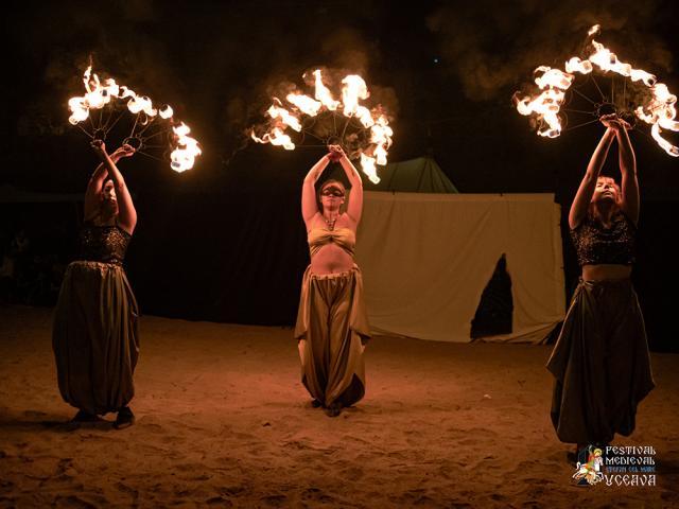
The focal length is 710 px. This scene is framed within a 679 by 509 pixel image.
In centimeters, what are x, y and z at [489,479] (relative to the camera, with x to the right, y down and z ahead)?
(86, 129, 403)

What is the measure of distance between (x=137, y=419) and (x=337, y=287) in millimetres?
1829

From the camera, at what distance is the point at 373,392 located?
6520 millimetres

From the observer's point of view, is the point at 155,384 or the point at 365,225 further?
the point at 365,225

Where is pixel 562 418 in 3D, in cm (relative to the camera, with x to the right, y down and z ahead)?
(133, 98, 420)

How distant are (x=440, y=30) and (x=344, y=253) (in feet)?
38.4

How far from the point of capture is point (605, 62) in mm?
4652

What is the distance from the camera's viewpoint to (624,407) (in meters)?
4.22

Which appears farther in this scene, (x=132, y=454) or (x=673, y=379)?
(x=673, y=379)

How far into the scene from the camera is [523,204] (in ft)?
32.0

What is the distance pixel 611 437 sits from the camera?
4.19m

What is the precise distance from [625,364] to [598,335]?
0.23 meters

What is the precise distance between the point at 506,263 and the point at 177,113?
8888 millimetres

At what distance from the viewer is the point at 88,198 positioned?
498 cm

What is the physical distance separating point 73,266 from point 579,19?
10.0 meters

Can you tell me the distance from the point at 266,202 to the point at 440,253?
9.28 feet

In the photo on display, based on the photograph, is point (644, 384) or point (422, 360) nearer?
point (644, 384)

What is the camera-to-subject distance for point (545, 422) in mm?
5402

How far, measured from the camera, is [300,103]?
602 cm

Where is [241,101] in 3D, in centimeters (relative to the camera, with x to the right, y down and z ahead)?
(-223, -349, 1606)

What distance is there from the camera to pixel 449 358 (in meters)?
8.60

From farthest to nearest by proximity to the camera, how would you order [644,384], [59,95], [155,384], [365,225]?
[59,95] → [365,225] → [155,384] → [644,384]

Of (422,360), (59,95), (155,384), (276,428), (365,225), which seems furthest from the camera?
(59,95)
